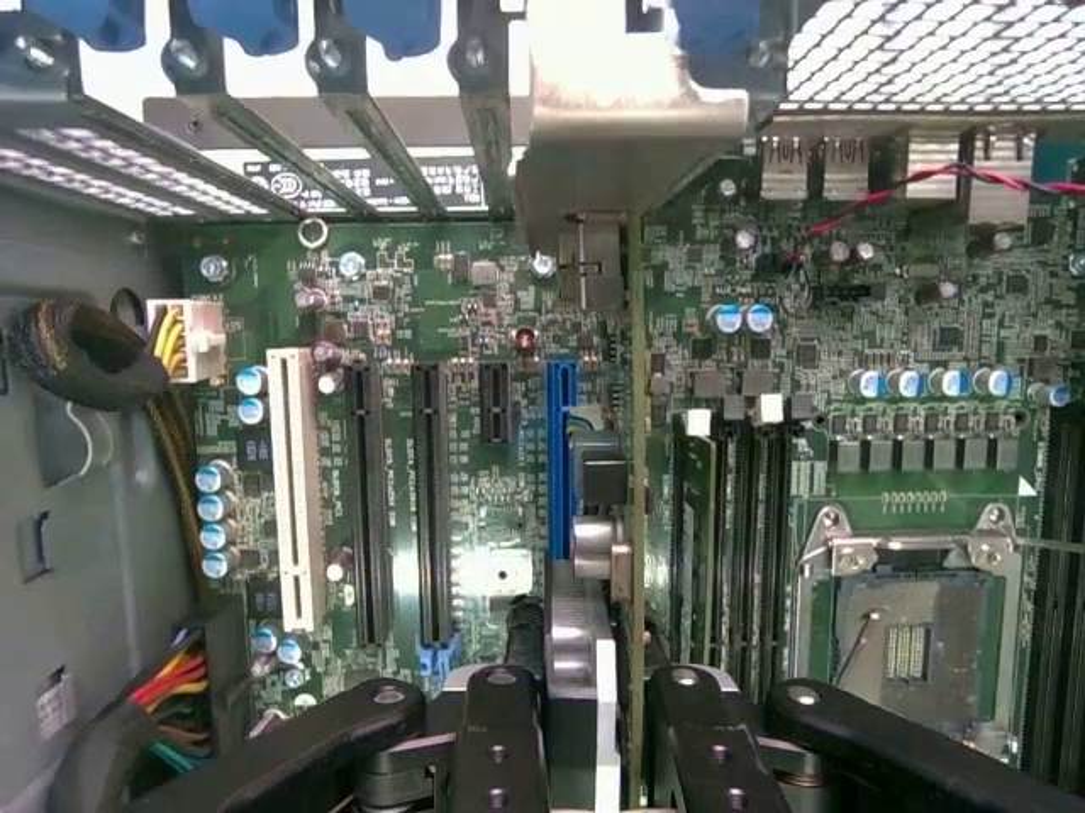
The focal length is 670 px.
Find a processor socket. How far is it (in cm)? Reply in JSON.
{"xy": [916, 629], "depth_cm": 22.2}
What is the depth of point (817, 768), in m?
0.092
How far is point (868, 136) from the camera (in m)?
0.182
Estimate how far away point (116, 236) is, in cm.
18.1
